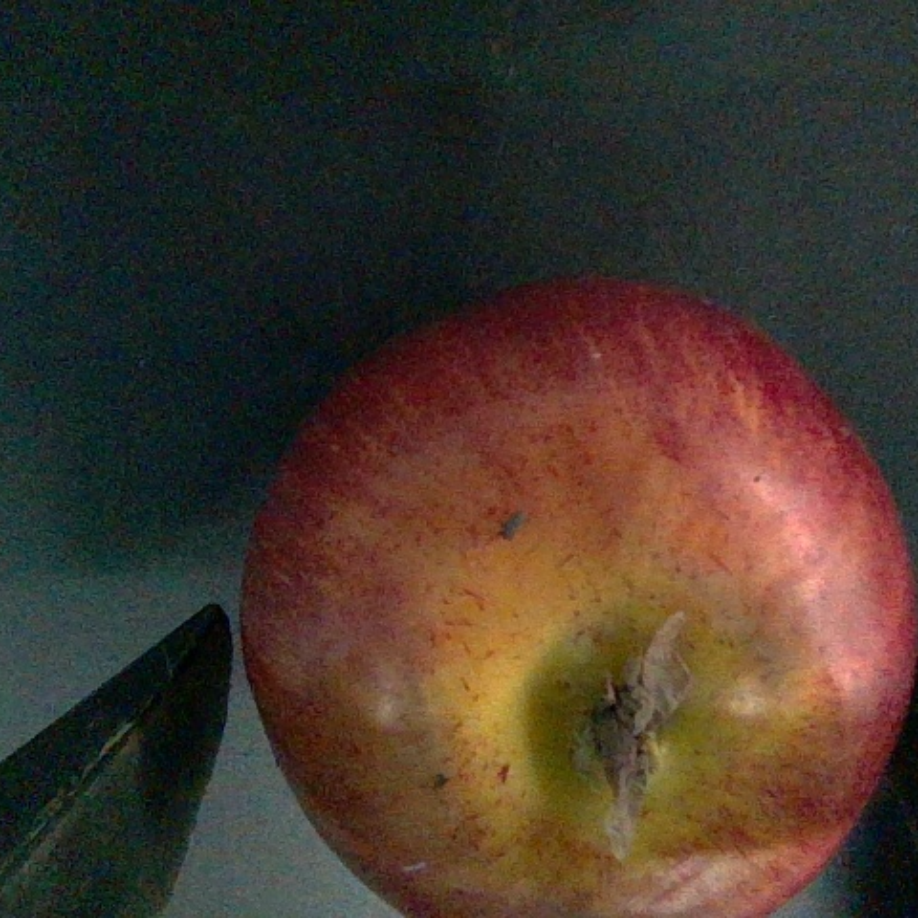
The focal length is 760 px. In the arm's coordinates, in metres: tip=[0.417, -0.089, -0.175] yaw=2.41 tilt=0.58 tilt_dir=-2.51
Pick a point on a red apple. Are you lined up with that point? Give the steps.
Red apple: at (576, 576)
Going straight down, the gripper lands at: (540, 638)
Error right in the picture ≈ -0.005 m (as if seen from straight overhead; perspective puts the point's pixel right of the landing spot)
Error up in the picture ≈ 0.012 m
Picture right, in the arm's axes = (cos(yaw), sin(yaw)) = (cos(2.41), sin(2.41)) = (-0.744, 0.668)
Picture up, in the arm's axes = (-sin(yaw), cos(yaw)) = (-0.668, -0.744)
Move = error right × picture right + error up × picture up = -0.005 × (-0.744, 0.668) + 0.012 × (-0.668, -0.744) = (-0.004, -0.012) m
Goal = tip + move = (0.417, -0.089) + (-0.004, -0.012) = (0.413, -0.101) m
Length of the move = √((-0.004)² + (-0.012)²) = 0.013 m
Lined up (within 0.02 m)? 0.013 < 0.02, so yes
